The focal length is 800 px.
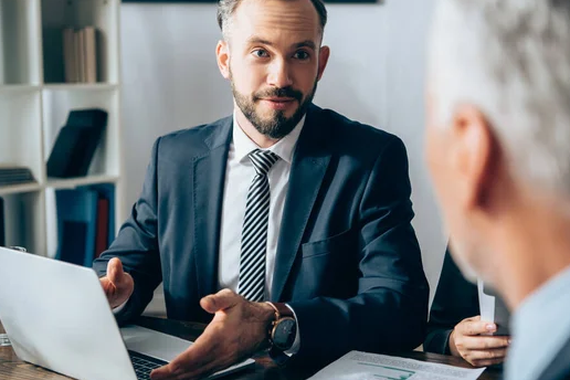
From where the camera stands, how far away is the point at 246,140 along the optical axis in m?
1.87

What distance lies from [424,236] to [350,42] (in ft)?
2.93

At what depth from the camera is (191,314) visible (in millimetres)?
1813

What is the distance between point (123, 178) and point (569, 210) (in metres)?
2.88

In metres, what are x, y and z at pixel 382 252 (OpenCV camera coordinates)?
(0.20, 0.13, 1.67)

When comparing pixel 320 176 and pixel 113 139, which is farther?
pixel 113 139

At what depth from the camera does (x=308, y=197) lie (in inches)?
70.0

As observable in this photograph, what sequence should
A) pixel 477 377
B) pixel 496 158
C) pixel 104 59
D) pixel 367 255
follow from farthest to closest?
pixel 104 59 → pixel 367 255 → pixel 477 377 → pixel 496 158

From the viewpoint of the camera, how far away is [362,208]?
1.75 m

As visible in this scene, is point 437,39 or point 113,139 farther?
point 113,139

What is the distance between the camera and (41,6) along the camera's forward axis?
3.11m

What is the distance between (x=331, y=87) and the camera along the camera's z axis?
3.45 meters

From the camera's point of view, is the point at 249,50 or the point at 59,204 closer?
the point at 249,50

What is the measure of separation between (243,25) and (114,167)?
158cm

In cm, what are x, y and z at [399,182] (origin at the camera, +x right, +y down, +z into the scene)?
(26, -2, 180)

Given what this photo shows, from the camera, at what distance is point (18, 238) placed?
3235 mm

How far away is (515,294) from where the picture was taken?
0.63 metres

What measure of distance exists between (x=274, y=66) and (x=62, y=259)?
1.82 metres

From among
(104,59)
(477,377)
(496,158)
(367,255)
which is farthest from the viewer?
(104,59)

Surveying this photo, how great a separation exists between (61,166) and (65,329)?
82.0 inches

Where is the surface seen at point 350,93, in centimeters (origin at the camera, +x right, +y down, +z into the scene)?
(28, -42, 344)

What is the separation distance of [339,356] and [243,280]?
424mm

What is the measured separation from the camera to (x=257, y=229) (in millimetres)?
1791
